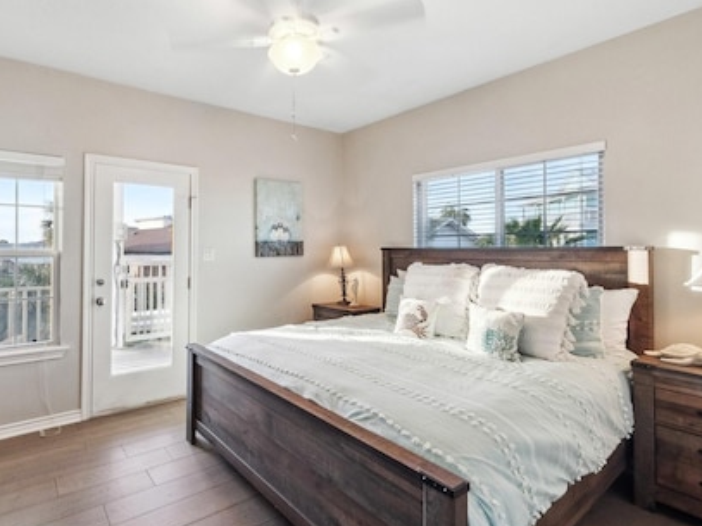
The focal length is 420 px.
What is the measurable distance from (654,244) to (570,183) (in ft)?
2.11

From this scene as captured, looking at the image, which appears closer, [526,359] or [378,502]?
[378,502]

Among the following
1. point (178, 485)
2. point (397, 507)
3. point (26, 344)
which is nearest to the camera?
point (397, 507)

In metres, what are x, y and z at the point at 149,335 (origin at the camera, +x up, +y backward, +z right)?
(-0.61, -3.32, -1.71)

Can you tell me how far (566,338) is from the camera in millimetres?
2614

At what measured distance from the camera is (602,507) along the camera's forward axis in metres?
2.45

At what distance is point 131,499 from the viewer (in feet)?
6.75

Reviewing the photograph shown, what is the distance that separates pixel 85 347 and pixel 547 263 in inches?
135

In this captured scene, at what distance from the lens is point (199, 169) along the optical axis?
357cm

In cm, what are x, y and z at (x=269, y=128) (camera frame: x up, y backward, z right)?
(135, -413, -84)

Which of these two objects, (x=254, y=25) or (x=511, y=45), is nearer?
(x=254, y=25)

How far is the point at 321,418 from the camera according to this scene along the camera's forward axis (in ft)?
5.70

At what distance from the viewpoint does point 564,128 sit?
10.8 feet

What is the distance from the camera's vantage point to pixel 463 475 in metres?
1.41

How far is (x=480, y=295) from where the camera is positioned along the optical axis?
299 cm

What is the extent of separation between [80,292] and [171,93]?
5.89 feet

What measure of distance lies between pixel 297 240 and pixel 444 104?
1.86 meters

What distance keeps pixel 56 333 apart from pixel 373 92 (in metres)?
3.17

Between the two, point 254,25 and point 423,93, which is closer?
point 254,25

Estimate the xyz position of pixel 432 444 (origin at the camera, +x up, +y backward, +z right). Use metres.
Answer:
(-0.60, -1.50, 0.25)

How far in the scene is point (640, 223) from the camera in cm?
300

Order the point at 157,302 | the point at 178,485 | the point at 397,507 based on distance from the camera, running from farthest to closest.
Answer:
1. the point at 157,302
2. the point at 178,485
3. the point at 397,507

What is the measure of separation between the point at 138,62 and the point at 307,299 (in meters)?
2.74
